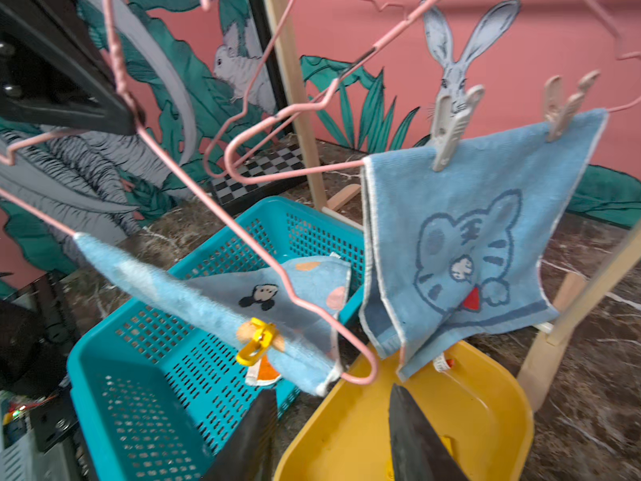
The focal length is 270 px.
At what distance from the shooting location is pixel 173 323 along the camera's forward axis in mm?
405

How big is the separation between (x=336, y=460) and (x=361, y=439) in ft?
0.110

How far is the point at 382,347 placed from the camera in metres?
0.291

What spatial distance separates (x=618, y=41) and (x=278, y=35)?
17.94 inches

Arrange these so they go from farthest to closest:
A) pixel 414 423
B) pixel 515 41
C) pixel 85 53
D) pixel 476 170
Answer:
pixel 515 41, pixel 476 170, pixel 85 53, pixel 414 423

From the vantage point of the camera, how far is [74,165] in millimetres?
587

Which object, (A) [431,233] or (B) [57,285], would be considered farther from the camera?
(B) [57,285]

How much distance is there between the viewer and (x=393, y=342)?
0.295 meters

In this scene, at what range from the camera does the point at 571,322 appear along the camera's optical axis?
283 millimetres

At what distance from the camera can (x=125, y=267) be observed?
9.14 inches

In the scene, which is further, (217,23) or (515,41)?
(217,23)

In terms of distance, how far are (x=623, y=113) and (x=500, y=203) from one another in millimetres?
297

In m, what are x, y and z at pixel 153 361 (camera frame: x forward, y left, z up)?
(0.399, 0.244, -0.166)

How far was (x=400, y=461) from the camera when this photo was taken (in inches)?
3.09

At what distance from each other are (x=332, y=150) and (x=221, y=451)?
0.750 metres

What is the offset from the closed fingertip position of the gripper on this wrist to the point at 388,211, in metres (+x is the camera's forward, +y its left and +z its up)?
(0.146, -0.058, 0.077)

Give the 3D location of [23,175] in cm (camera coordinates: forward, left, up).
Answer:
(54.1, 57.2, 11.7)

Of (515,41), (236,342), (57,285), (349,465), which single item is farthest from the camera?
(57,285)

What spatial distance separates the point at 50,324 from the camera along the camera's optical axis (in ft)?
1.689

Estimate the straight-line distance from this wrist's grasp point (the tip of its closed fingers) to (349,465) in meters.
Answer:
0.259

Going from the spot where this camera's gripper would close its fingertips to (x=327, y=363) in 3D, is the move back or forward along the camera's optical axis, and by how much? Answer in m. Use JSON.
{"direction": "forward", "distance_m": 0.094}

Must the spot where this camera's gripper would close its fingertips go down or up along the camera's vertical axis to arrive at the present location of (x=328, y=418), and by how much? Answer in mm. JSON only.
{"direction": "down", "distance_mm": 125}

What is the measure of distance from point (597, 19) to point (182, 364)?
73.7cm

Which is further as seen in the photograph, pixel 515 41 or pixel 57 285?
pixel 57 285

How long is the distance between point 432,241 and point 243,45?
2.474ft

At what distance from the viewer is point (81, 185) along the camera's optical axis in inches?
23.94

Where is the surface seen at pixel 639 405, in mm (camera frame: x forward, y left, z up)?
(271, -341, -163)
